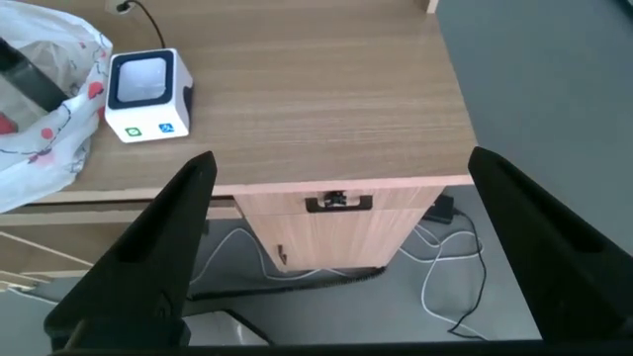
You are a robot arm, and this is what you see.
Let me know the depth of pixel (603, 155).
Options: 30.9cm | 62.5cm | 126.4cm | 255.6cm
126.4cm
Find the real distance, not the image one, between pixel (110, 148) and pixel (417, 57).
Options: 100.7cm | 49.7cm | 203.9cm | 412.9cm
49.7cm
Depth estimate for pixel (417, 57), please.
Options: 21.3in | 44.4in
21.3in
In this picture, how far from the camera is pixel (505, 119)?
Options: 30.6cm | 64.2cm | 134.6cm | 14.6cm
134.6cm
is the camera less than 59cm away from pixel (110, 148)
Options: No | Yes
Yes
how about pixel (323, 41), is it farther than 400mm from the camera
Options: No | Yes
Yes
